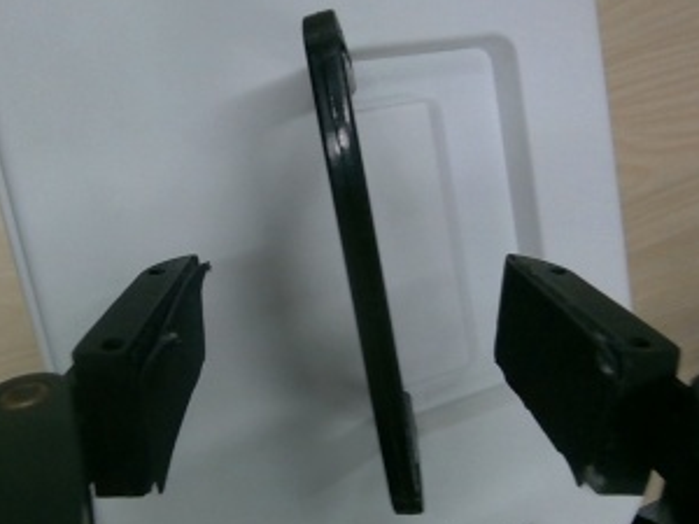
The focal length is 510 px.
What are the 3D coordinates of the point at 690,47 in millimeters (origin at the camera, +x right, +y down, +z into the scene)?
(233, -148, 368)

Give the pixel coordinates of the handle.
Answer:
[357,259]

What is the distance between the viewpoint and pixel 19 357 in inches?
9.19

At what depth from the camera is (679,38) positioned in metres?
0.363

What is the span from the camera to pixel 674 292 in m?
0.386

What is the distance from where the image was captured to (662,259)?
379mm

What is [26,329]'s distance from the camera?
23.3 cm

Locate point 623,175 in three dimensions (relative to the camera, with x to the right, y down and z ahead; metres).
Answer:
(0.183, -0.058, 0.357)

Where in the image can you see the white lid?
(159, 119)

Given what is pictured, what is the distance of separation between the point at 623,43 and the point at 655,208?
0.114m

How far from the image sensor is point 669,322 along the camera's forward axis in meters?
0.387

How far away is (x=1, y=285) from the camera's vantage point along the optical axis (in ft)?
0.747

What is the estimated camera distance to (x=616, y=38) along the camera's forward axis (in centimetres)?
34.4
